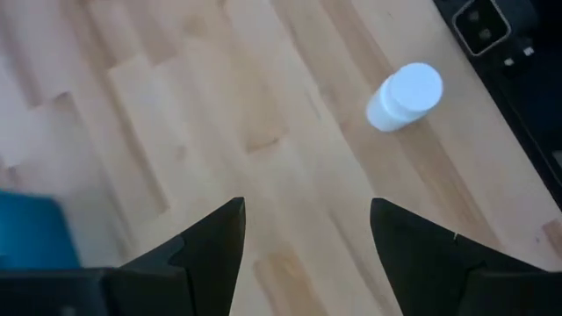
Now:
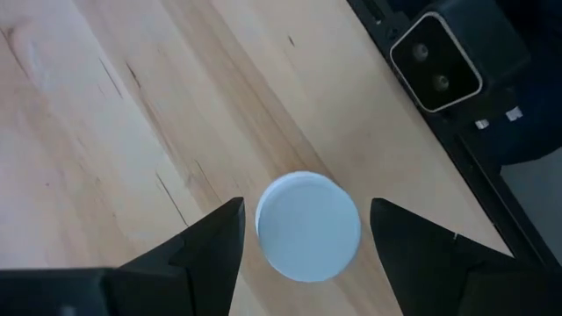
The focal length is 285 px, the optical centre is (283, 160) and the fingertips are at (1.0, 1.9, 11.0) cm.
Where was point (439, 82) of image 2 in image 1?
[484, 34]
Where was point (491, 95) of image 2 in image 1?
[515, 38]
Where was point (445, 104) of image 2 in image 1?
[485, 47]
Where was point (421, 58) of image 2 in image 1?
[474, 21]
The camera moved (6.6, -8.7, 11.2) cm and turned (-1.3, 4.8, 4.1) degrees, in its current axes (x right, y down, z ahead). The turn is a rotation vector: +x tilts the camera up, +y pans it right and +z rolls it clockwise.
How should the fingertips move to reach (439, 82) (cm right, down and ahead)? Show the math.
Same point in image 1: (484, 34)
Lens distortion: small
With the camera's turn undone = (484, 34) rotated by (1.3, -4.8, -4.1) degrees = (443, 20)
Shift in y = 20 − 82 = -62 px
Pixels from centre = 20 − 160 = -140 px
Depth = (focal length × move down − pixels from centre × move ahead) / shift = (285 × (-8.7) − (-140) × 11.2) / (-62) = (-2479.5 − (-1568)) / (-62) = -911.5 / (-62) = 14.7 cm
Right of the camera = (x − centre x) × depth / focal length = (439 − 283) × 14.7 / 285 = 8.0 cm
Down from the camera = (y − centre y) × depth / focal length = (82 − 160) × 14.7 / 285 = -4.0 cm
Offset = (right, down, depth) − fingertips = (8.0, -4.0, 14.7) − (1.0, 1.9, 11.0) = (7.0, -5.9, 3.7) cm
Between the fingers? no
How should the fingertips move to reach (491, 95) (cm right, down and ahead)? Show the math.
Same point in image 1: (515, 38)
Lens distortion: small
With the camera's turn undone = (515, 38) rotated by (1.3, -4.8, -4.1) degrees = (471, 23)
Shift in y = 23 − 95 = -72 px
Pixels from centre = 23 − 160 = -137 px
Depth = (focal length × move down − pixels from centre × move ahead) / shift = (285 × (-8.7) − (-137) × 11.2) / (-72) = (-2479.5 − (-1534.4)) / (-72) = -945.1 / (-72) = 13.1 cm
Right of the camera ≈ 9.7 cm
Down from the camera ≈ -3.1 cm
Offset = (right, down, depth) − fingertips = (9.7, -3.1, 13.1) − (1.0, 1.9, 11.0) = (8.7, -5.0, 2.1) cm
Between the fingers? no
